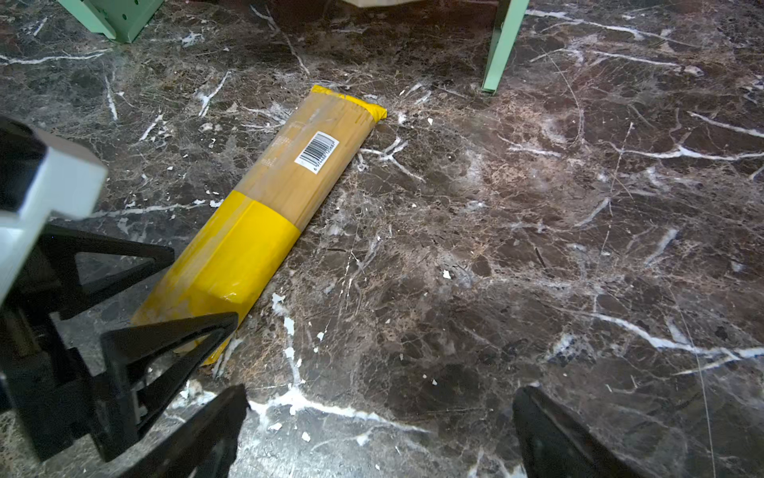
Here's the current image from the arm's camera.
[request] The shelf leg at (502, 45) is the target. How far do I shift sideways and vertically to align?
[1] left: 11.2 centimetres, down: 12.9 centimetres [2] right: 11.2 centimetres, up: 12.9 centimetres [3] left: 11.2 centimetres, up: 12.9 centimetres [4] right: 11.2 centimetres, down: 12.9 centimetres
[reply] 2
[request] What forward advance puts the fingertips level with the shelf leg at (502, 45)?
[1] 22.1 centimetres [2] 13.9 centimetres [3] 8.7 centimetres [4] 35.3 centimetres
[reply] 1
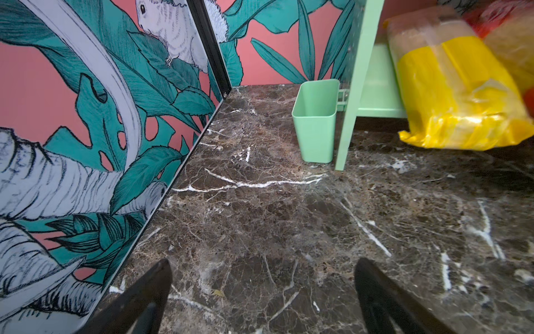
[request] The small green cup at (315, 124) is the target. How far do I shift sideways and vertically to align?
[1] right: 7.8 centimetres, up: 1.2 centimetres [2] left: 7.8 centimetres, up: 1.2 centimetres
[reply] 1
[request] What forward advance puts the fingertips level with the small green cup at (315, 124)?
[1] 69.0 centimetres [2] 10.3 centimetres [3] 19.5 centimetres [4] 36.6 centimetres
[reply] 3
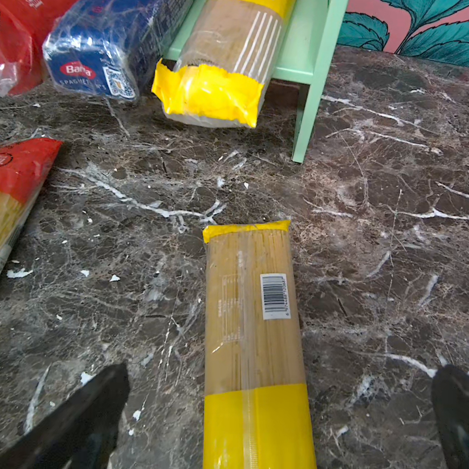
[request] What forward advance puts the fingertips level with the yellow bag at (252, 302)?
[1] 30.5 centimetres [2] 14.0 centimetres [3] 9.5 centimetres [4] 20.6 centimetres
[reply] 2
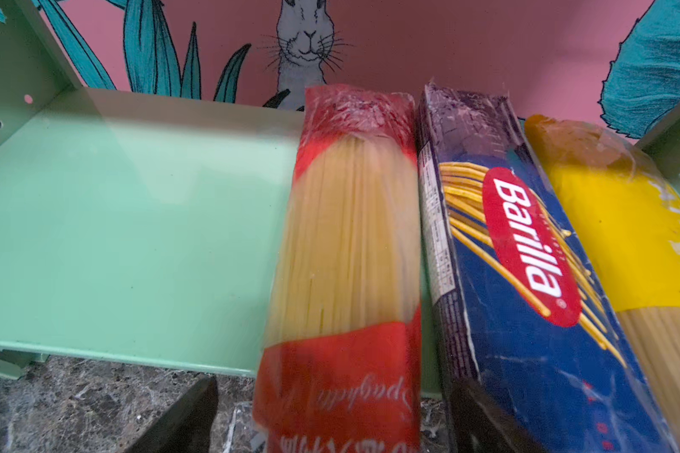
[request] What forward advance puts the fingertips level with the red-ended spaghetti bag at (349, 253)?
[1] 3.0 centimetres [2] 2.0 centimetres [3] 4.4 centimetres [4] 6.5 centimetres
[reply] 3
